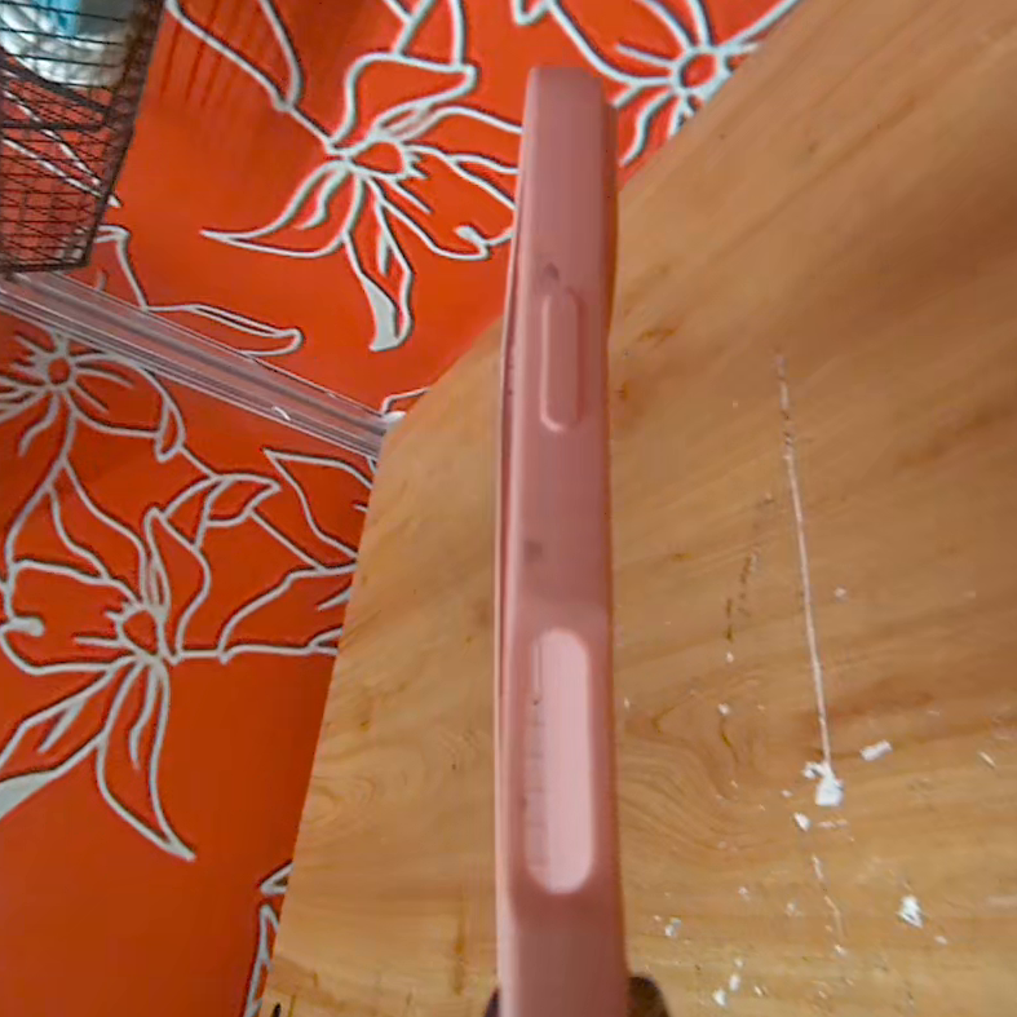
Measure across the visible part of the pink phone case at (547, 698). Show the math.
Physical span ~ 1.1 cm
Opposite edges: (496, 699), (611, 698)
Span in pixels = sqrt((611 - 496)**2 + (699 - 698)**2) = 115 px
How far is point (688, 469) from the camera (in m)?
0.39
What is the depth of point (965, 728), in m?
0.24
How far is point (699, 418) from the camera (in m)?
0.40
